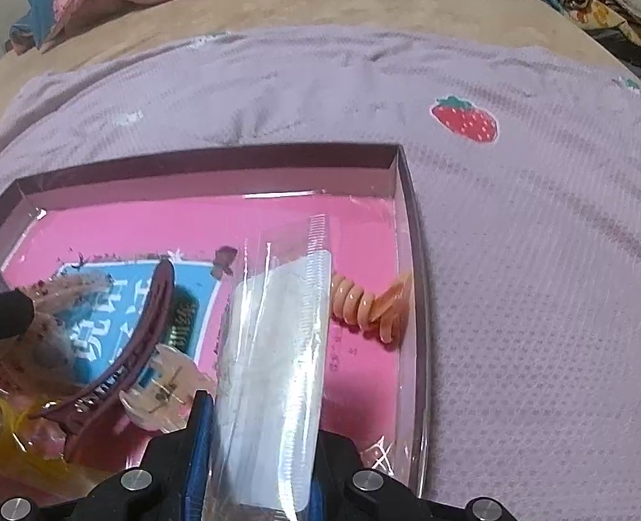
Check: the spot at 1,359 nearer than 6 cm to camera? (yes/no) no
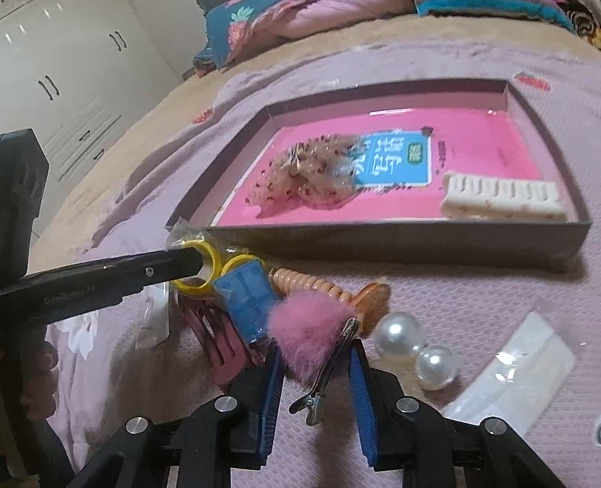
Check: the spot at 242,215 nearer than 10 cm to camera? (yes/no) no
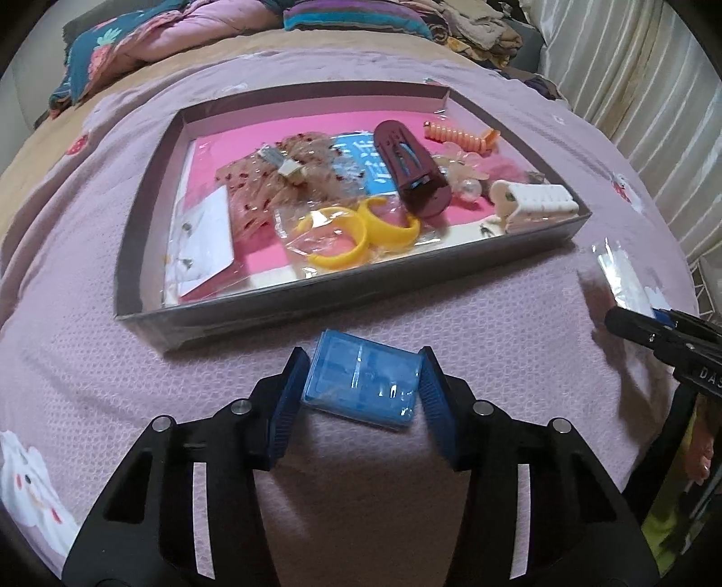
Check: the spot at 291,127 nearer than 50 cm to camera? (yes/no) yes
